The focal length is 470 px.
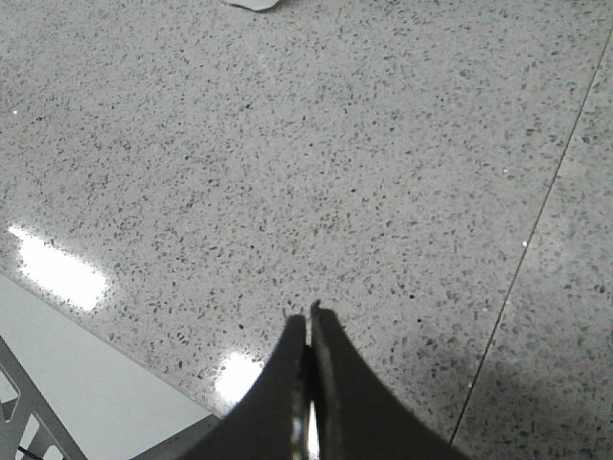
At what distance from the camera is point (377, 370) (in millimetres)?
199

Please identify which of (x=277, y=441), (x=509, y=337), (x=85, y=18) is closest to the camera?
(x=277, y=441)

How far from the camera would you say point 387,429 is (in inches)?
2.63

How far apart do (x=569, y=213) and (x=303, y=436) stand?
177 mm

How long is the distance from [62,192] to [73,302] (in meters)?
0.076

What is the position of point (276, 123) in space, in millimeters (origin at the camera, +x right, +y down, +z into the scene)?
(-15, -54, 266)

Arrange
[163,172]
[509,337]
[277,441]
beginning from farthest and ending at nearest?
[163,172] > [509,337] > [277,441]

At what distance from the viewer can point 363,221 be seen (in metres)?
0.227

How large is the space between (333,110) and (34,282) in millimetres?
199

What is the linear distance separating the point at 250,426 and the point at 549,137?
0.199 meters

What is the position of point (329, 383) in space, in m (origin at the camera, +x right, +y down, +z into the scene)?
(0.004, 0.028, 0.082)

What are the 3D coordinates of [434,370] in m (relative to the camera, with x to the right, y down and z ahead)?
(0.053, 0.061, 0.192)

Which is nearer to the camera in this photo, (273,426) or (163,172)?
(273,426)

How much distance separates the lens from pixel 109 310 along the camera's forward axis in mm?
253

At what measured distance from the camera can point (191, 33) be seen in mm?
317

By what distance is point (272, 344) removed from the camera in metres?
0.217

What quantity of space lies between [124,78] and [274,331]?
208mm

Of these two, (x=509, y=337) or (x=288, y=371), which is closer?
(x=288, y=371)

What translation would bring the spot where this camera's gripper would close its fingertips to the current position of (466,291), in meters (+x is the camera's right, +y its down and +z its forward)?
(0.066, -0.001, 0.083)

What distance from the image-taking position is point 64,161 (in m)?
0.308

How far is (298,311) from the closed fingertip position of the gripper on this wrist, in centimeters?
10.4

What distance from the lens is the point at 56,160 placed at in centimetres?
31.1

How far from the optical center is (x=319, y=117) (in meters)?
0.258

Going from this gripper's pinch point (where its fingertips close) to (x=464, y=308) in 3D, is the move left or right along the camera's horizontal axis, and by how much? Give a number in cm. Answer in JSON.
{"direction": "right", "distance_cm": 6.4}

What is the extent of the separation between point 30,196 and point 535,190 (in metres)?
0.293

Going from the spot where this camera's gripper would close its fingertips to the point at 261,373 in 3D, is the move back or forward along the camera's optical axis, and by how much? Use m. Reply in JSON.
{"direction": "back", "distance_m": 0.031}

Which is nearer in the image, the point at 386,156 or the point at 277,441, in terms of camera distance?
the point at 277,441
